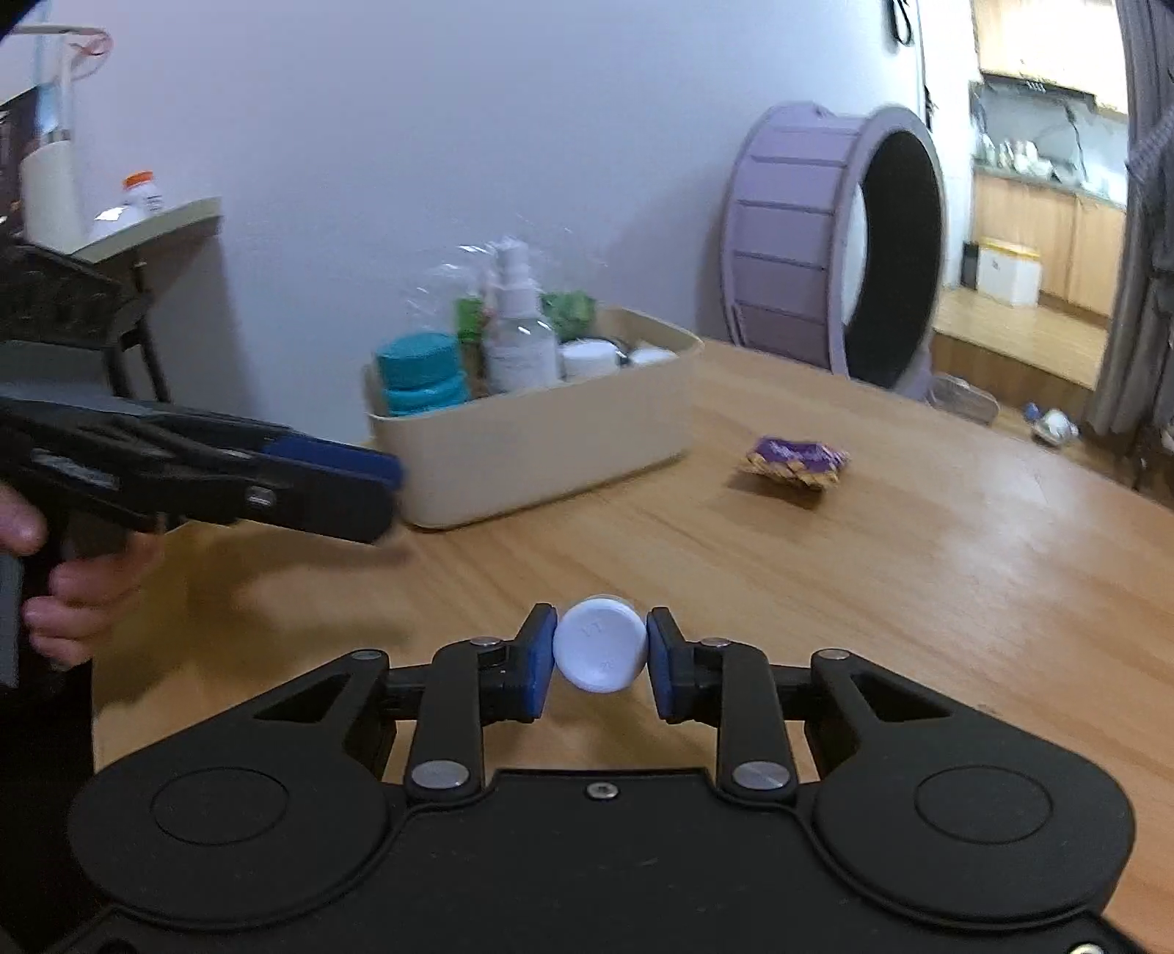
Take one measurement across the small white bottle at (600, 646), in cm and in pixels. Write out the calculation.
Real size ≈ 2.6 cm
Opposite edges: (600, 595), (600, 693)
Size in the image = 693 − 595 = 98 px
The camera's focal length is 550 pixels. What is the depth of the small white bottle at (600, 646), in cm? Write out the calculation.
Distance from the camera = focal length × real size ÷ size in the image = 550 × 2.6 ÷ 98 = 14.6 cm
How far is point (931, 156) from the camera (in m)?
1.047
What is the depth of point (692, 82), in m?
0.980
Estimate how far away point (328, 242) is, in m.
0.715
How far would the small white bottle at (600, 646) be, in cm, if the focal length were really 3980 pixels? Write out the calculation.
Distance from the camera = focal length × real size ÷ size in the image = 3980 × 2.6 ÷ 98 = 105.6 cm
